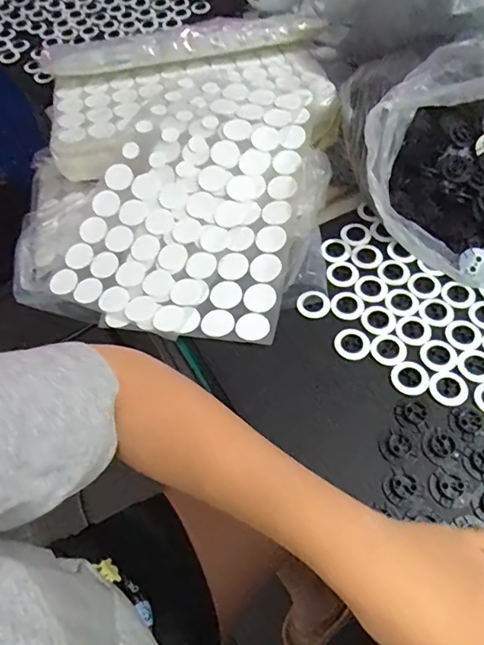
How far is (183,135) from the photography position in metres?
0.48

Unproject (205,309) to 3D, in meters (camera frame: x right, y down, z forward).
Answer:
(-0.032, -0.012, 0.426)

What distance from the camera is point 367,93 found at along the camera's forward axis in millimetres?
455

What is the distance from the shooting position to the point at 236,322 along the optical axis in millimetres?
416

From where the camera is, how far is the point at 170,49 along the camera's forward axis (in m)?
0.54

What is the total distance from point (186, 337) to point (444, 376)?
211mm

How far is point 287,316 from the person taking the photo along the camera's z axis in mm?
415

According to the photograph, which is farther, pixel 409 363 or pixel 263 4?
pixel 263 4

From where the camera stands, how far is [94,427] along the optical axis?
0.985 feet

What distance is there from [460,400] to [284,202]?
0.763 feet

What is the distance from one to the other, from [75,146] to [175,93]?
0.391 feet

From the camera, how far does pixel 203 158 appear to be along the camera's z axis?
47.8cm

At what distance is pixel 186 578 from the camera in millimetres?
585

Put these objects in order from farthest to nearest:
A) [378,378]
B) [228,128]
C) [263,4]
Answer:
1. [263,4]
2. [228,128]
3. [378,378]

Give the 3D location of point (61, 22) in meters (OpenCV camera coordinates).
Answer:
(-0.257, -0.428, 0.690)

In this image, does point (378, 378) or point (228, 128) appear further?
point (228, 128)

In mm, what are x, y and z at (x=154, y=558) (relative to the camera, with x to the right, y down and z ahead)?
(-106, 287, 588)

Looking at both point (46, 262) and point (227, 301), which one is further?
point (46, 262)

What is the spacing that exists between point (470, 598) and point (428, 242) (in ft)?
0.92

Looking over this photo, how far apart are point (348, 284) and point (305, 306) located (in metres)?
0.05

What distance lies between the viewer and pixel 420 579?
0.26 meters

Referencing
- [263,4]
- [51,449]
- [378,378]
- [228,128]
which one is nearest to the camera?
[51,449]

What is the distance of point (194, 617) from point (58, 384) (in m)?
0.41
